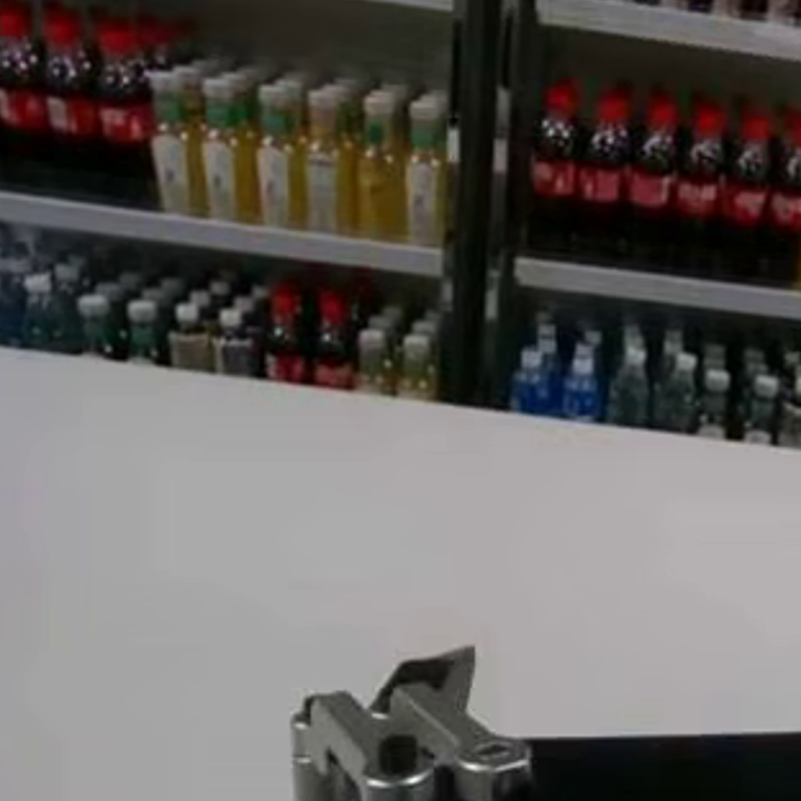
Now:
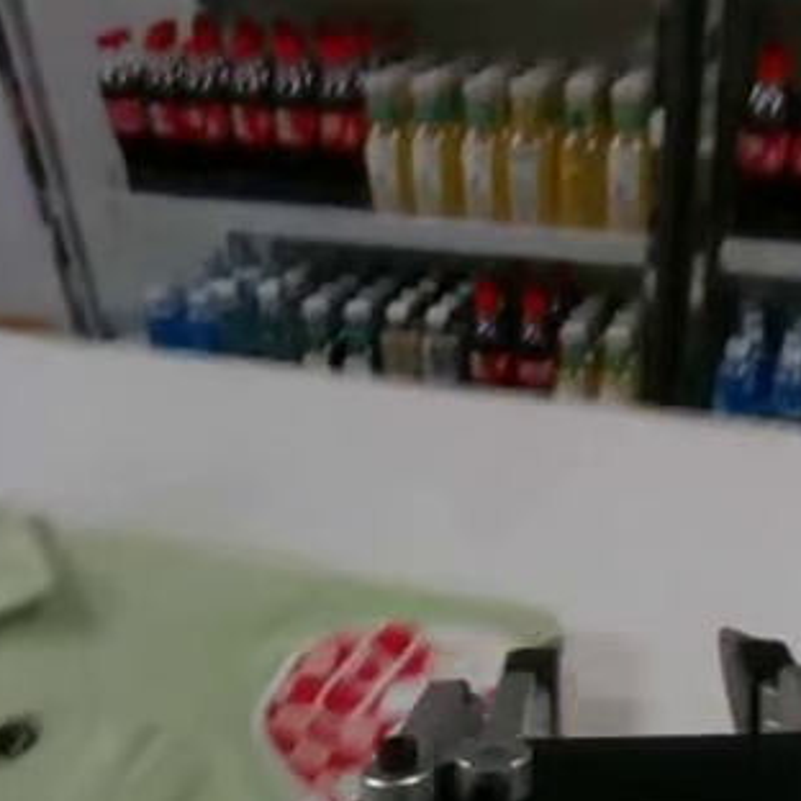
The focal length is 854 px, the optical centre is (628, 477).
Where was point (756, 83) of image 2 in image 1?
[546, 114]
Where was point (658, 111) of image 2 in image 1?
[453, 133]
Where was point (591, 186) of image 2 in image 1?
[390, 198]
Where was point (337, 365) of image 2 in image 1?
[118, 366]
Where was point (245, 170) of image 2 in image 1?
[10, 156]
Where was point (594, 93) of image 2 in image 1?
[393, 111]
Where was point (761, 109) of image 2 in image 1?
[551, 138]
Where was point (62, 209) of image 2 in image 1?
out of view
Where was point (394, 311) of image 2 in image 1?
[183, 312]
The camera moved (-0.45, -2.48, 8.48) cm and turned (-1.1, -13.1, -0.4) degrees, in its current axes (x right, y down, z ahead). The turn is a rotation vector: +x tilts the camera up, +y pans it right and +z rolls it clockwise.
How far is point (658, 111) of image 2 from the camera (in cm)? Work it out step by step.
Same point in image 1: (453, 133)
Lens distortion: small
Without the rotation = (453, 133) rotated by (1.1, 13.1, 0.4) degrees = (652, 120)
Shift in y = 120 - 111 = 9 px, too small to triangulate
Estimated depth ≈ 104.4 cm
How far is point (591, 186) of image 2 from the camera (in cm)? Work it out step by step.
Same point in image 1: (390, 198)
Lens distortion: small
Without the rotation = (390, 198) rotated by (1.1, 13.1, 0.4) degrees = (592, 189)
Shift in y = 189 - 186 = 3 px, too small to triangulate
Estimated depth ≈ 121.4 cm
